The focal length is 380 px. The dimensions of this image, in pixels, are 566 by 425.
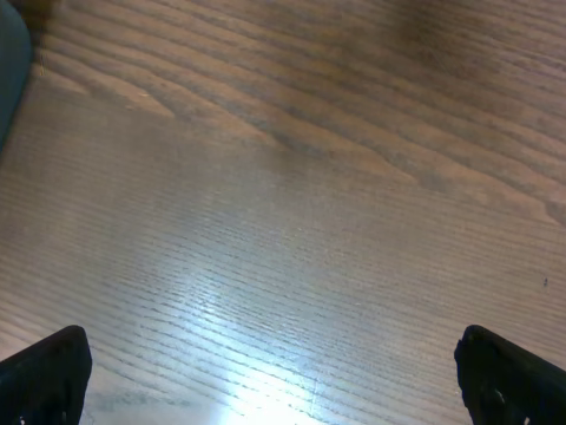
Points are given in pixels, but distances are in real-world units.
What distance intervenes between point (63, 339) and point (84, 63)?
0.220m

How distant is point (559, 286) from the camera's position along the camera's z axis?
0.802ft

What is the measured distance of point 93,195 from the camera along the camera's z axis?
0.825ft

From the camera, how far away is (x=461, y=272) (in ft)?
0.808

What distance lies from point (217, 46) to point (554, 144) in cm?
21.9

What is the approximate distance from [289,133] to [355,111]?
0.143 ft

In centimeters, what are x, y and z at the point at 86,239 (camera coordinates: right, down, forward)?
(-13.3, 1.8, 25.3)

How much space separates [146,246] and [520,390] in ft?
0.744

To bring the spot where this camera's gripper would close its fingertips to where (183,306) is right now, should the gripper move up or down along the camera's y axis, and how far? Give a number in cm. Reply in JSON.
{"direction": "down", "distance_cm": 2.9}

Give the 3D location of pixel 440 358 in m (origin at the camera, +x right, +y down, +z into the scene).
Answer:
(0.102, 0.094, 0.250)

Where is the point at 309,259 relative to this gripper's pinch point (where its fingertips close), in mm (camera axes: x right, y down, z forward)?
(21, -4, 154)

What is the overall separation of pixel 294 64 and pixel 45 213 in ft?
0.634

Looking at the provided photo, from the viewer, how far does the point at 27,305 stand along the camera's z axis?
25.8 cm

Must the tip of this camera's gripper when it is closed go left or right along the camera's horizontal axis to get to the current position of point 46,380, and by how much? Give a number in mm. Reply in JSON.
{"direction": "left", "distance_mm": 47}

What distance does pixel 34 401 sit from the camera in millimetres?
77

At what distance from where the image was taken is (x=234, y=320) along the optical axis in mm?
253

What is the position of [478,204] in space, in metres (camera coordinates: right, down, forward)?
(0.122, -0.005, 0.243)

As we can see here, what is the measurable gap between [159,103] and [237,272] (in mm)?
121

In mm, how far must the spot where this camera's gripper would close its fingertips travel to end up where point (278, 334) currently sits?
164

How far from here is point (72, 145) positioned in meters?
0.250

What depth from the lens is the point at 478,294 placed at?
247mm

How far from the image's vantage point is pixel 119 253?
0.831 ft
